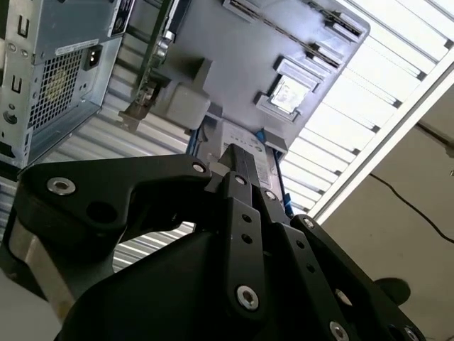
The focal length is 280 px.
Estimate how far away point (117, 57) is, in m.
0.33
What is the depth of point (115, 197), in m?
0.07
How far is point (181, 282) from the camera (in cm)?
6.6
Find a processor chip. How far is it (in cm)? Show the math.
Position in the image: (287, 96)
Edges: (280, 109), (296, 82)
Size in the image = √((296 - 280)² + (109 - 82)²) = 31 px
Physical size ≈ 3.6 cm
Distance = focal length · physical size / size in the image = 280 · 3.6 / 31 = 32.5 cm
